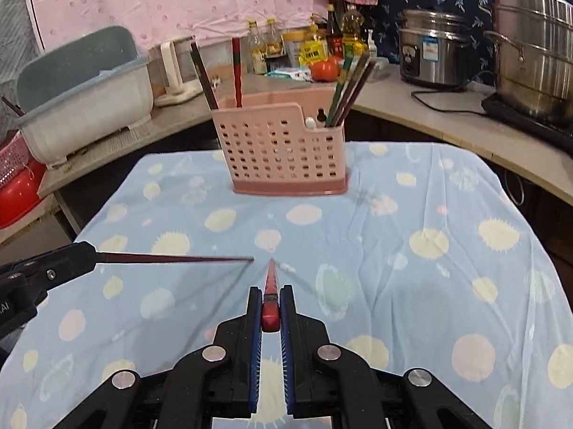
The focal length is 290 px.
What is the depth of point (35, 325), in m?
0.299
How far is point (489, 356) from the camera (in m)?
0.194
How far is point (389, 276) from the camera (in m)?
0.296
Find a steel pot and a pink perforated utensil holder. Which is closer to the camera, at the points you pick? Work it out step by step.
Steel pot: pixel (433, 41), depth ~ 65.0 cm
Pink perforated utensil holder: pixel (273, 155), depth ~ 41.5 cm
Comparison: 41.5 < 65.0
Closer to the camera: pink perforated utensil holder
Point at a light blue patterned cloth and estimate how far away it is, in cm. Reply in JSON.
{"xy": [423, 268], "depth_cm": 29.1}
